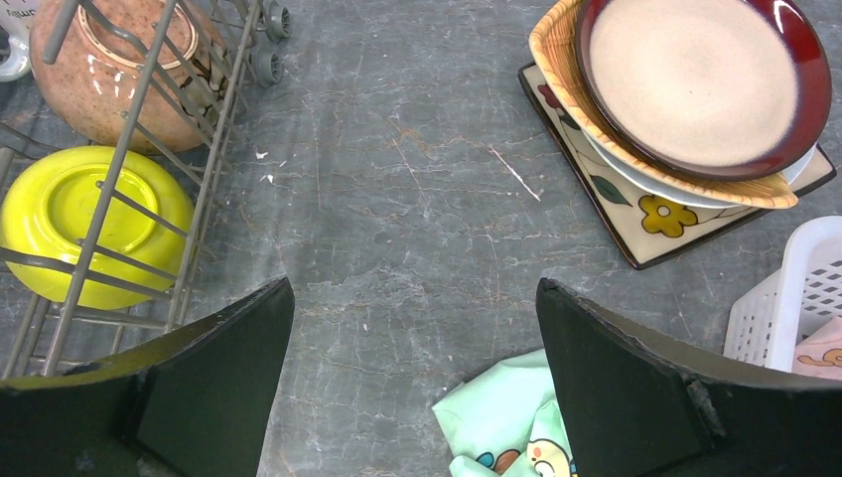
Of the lime-green bowl at (54,193) and the red-rimmed plate at (732,52), the object located farther from the end-effector's fingertips is the red-rimmed plate.
Relative to the gripper's fingertips, the closer of the white plate at (653,186) and the woven tan plate at (764,193) is the white plate.
the lime-green bowl at (54,193) is the destination; in depth from the camera, the square flowered plate at (658,228) goes closer
As seen in the photo, from the square flowered plate at (658,228) the gripper is off to the left.
